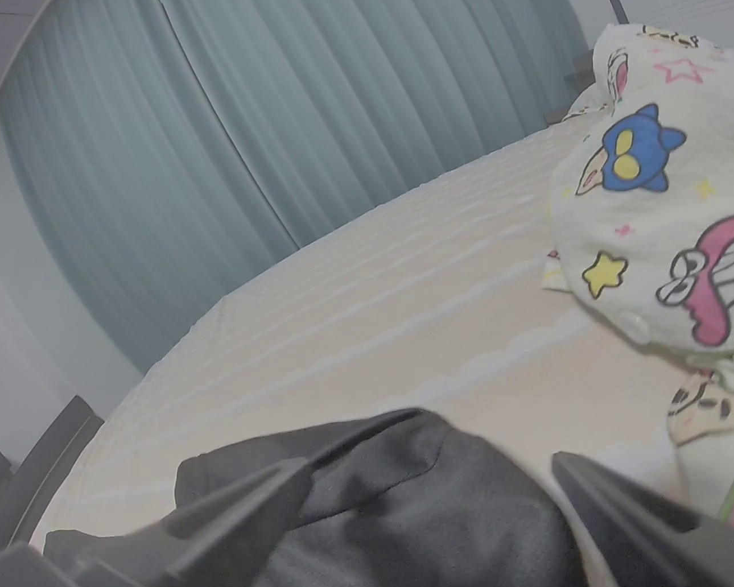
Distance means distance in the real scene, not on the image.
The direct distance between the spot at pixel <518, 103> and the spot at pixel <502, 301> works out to 140.2 centimeters.
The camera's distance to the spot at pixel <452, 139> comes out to 120.2 centimeters.
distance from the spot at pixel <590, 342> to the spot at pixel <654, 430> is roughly 5.5 centimeters
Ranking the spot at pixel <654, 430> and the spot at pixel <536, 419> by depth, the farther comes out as the spot at pixel <536, 419>.
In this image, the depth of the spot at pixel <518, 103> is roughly 110.1 centimeters.
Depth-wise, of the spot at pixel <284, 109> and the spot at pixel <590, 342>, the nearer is the spot at pixel <590, 342>.
